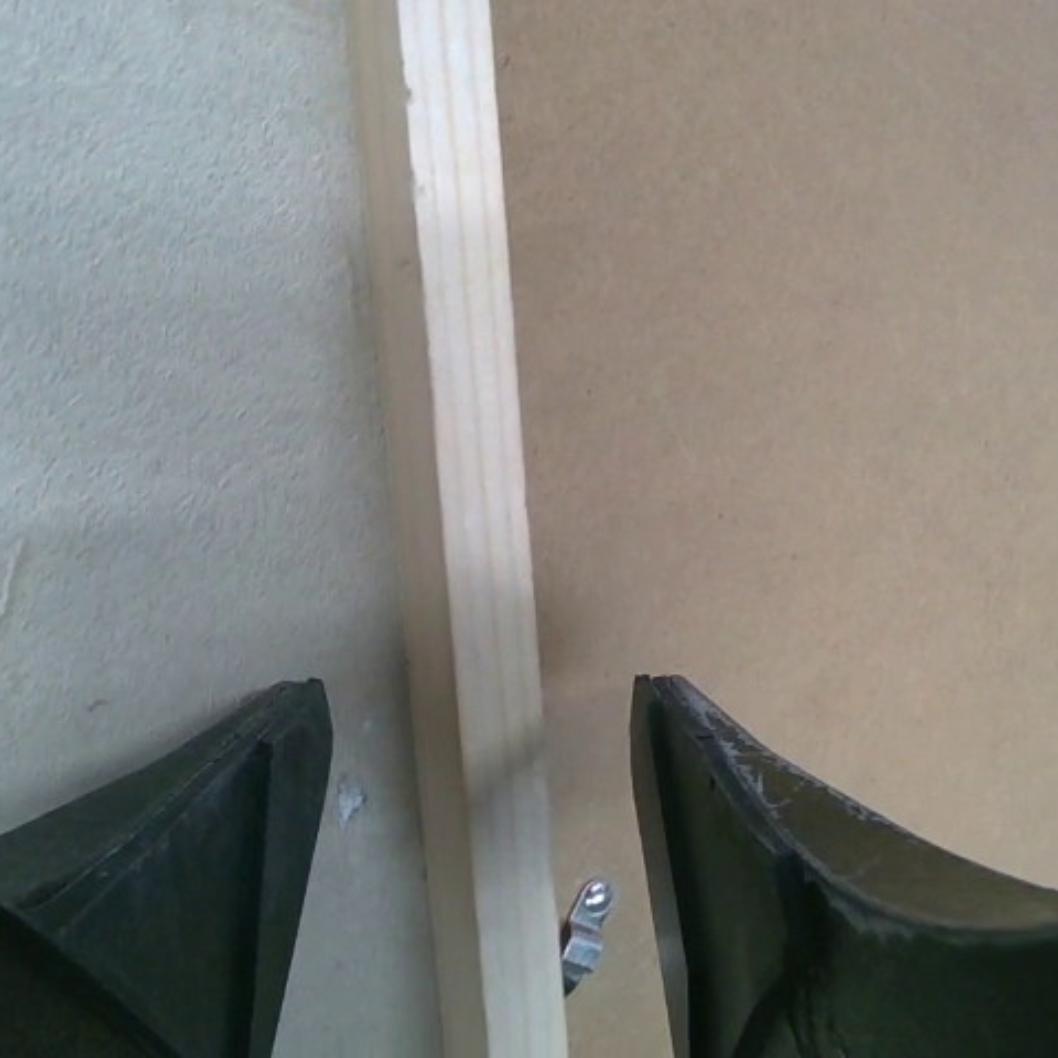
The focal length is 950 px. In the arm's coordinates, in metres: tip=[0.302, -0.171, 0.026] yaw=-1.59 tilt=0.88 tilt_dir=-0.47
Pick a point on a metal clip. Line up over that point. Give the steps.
Metal clip: pixel (589, 909)
Where the gripper would land: (465, 691)
Offset right in the image ≈ 0.032 m
Offset up in the image ≈ -0.048 m
Image right, in the arm's axes = (cos(yaw), sin(yaw)) = (cos(-1.59), sin(-1.59)) = (-0.019, -1.000)
Image up, in the arm's axes = (-sin(yaw), cos(yaw)) = (1.000, -0.019)
Move = offset right × image right + offset up × image up = 0.032 × (-0.019, -1.000) + (-0.048) × (1.000, -0.019) = (-0.049, -0.031) m
New position = tip + move = (0.302, -0.171) + (-0.049, -0.031) = (0.253, -0.202) m
Distance to move = √((-0.049)² + (-0.031)²) = 0.058 m
Lined up already (within 0.02 m)? 0.058 ≥ 0.02, so no
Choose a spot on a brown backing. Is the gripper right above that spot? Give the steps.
Brown backing: pixel (933, 247)
Where the gripper would land: (465, 691)
Offset right in the image ≈ 0.118 m
Offset up in the image ≈ 0.086 m
Image right, in the arm's axes = (cos(yaw), sin(yaw)) = (cos(-1.59), sin(-1.59)) = (-0.019, -1.000)
Image up, in the arm's axes = (-sin(yaw), cos(yaw)) = (1.000, -0.019)
Move = offset right × image right + offset up × image up = 0.118 × (-0.019, -1.000) + 0.086 × (1.000, -0.019) = (0.084, -0.120) m
New position = tip + move = (0.302, -0.171) + (0.084, -0.120) = (0.386, -0.291) m
Distance to move = √(0.084² + (-0.120)²) = 0.146 m
Lined up (within 0.02 m)? 0.146 ≥ 0.02, so no
